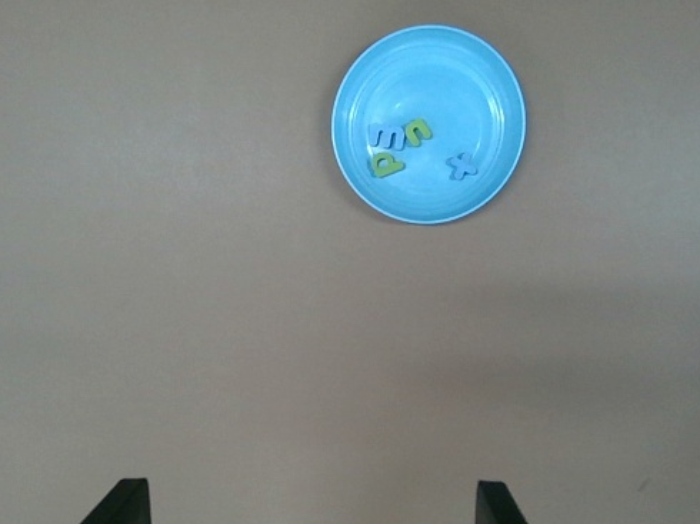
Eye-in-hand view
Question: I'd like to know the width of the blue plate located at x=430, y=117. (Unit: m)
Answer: 0.199 metres.

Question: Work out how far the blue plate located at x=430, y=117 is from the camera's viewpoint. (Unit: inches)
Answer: 23.2 inches.

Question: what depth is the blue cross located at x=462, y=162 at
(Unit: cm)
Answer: 59.3 centimetres.

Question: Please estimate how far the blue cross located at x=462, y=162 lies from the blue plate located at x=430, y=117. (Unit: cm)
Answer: 5.8 centimetres.

